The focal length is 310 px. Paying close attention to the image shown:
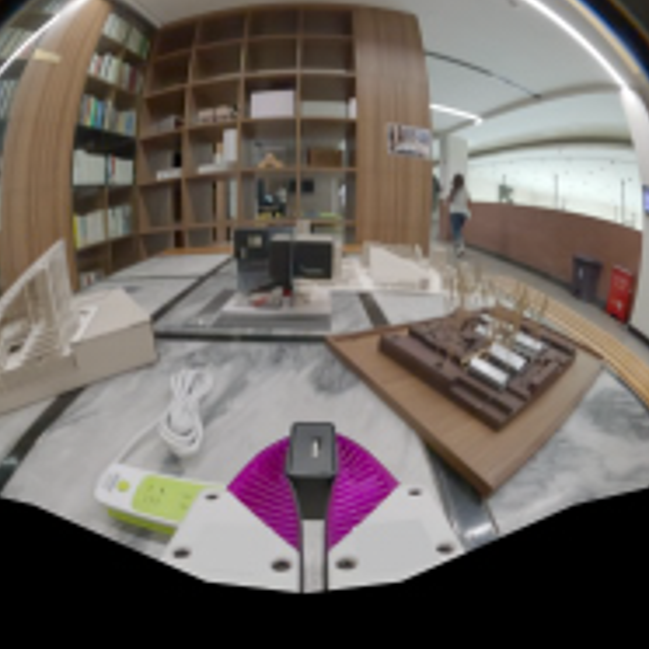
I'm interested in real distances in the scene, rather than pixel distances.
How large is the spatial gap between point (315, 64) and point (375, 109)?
1224mm

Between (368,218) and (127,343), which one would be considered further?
(368,218)

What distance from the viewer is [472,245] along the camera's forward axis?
6896 millimetres

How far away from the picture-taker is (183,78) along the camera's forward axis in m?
2.525

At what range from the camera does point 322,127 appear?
266.4 centimetres

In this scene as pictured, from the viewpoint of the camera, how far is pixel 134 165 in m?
2.384

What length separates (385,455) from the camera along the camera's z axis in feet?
1.146

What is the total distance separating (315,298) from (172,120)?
3.768 meters

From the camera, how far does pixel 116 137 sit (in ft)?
6.375

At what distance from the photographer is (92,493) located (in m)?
0.229

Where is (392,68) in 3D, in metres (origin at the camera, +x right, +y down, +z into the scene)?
(0.758, -2.601, 2.207)

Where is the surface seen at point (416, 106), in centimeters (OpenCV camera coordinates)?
(97.0, -215.8, 236.2)

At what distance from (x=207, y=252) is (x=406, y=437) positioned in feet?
7.112

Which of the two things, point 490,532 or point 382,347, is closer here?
point 490,532

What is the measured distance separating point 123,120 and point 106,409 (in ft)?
9.939

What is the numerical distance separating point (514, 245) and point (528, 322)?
6153mm

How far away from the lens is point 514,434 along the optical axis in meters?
0.353

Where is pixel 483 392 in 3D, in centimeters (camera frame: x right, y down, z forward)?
(24.3, 10.4, 41.2)

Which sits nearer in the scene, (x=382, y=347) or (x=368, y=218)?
(x=382, y=347)

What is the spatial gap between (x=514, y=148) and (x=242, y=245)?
24.212 feet

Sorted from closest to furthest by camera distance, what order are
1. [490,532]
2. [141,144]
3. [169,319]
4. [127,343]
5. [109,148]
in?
[490,532] → [127,343] → [169,319] → [109,148] → [141,144]

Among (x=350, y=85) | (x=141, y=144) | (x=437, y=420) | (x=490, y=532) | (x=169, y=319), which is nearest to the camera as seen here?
(x=490, y=532)

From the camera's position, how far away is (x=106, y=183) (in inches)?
75.42
